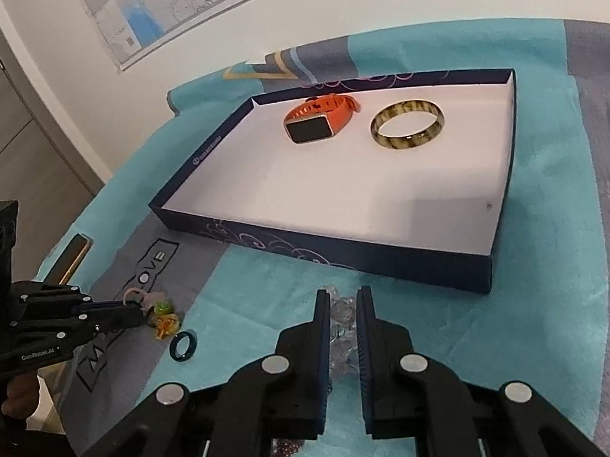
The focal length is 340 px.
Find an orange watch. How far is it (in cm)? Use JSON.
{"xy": [321, 117], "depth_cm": 28.9}
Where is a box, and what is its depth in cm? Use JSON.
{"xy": [349, 201], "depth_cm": 23.7}
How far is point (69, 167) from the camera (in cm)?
109.6
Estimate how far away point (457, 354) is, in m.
0.140
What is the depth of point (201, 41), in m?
0.493
